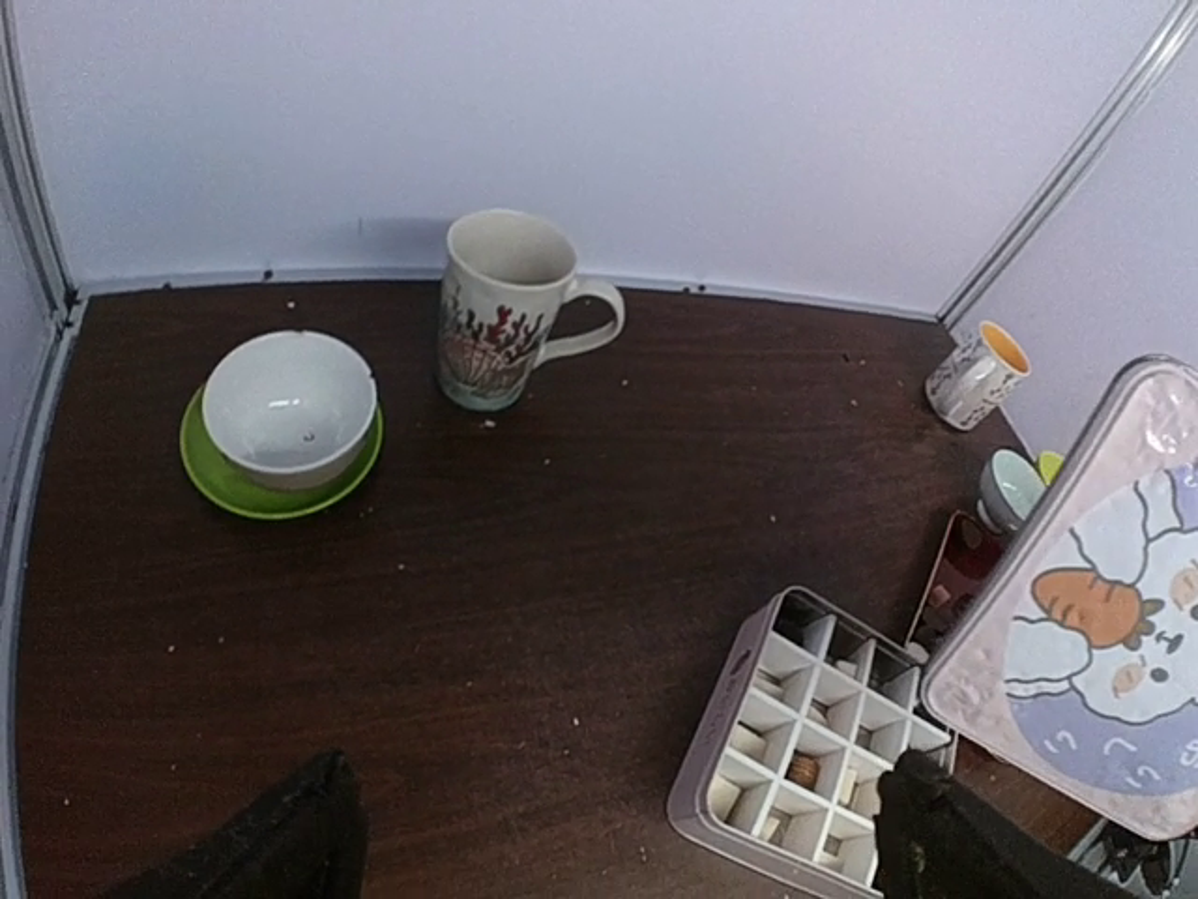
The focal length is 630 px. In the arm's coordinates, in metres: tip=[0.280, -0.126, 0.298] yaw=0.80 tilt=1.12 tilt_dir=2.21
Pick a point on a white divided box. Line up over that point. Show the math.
White divided box: pixel (817, 693)
Going straight down, the gripper lands at: (461, 854)
Gap right in the picture ≈ 0.233 m
Gap up in the picture ≈ 0.116 m
Picture right, in the arm's axes = (cos(yaw), sin(yaw)) = (cos(0.80), sin(0.80)) = (0.697, 0.717)
Picture up, in the arm's axes = (-sin(yaw), cos(yaw)) = (-0.717, 0.697)
Move = gap right × picture right + gap up × picture up = 0.233 × (0.697, 0.717) + 0.116 × (-0.717, 0.697) = (0.079, 0.248) m
New position = tip + move = (0.280, -0.126) + (0.079, 0.248) = (0.359, 0.122) m
Distance to move = √(0.079² + 0.248²) = 0.260 m
Lined up before the move (within 0.02 m)? 0.260 ≥ 0.02, so no
